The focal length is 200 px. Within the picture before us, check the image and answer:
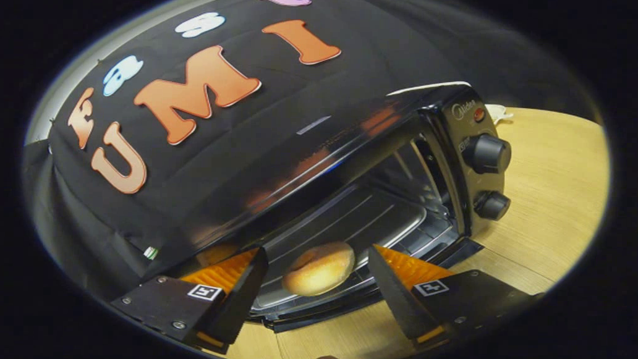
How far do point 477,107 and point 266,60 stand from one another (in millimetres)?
594

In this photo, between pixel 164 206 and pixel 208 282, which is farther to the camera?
pixel 164 206

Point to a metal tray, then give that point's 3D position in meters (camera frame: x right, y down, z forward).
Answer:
(348, 222), at (0.033, 0.055, 0.216)

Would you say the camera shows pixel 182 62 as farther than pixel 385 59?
No

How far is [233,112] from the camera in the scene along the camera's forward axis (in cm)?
51.7

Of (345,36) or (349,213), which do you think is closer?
(349,213)

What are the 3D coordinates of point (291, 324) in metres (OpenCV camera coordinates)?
(-0.028, 0.176, 0.153)

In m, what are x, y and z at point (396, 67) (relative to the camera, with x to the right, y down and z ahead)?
(0.286, -0.467, 0.574)

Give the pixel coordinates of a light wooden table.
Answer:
(551, 198)

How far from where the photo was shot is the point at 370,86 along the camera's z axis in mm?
583

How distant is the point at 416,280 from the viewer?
8.4 centimetres

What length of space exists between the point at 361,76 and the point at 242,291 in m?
0.69

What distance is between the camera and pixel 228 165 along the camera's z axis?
0.56 meters

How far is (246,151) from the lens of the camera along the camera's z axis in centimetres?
56.4

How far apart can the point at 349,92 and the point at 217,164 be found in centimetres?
49.3

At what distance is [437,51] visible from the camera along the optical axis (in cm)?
57.3

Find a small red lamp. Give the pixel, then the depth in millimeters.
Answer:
(478, 114), 97 millimeters

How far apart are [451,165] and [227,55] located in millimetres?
650

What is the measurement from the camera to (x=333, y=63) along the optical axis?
53.5 cm

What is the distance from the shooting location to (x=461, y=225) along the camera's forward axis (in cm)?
14.2
